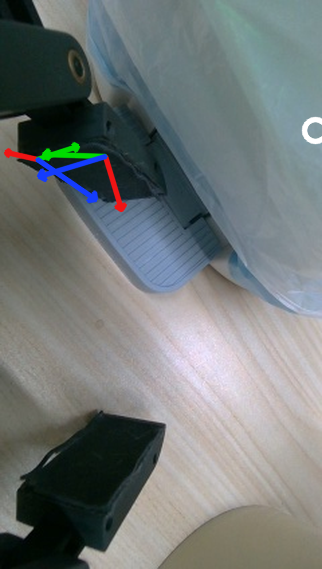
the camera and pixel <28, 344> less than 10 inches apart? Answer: yes
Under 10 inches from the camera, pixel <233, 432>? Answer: yes
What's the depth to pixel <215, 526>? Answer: 5.2 inches
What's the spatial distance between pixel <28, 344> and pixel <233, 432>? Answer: 4.2 inches
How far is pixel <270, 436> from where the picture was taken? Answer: 6.1 inches
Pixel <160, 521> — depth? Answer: 4.9 inches
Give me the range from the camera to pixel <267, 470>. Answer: 5.9 inches
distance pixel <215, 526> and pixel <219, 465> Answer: 1.0 inches
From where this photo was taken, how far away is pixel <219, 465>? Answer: 5.5 inches
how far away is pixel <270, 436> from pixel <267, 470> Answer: 0.6 inches
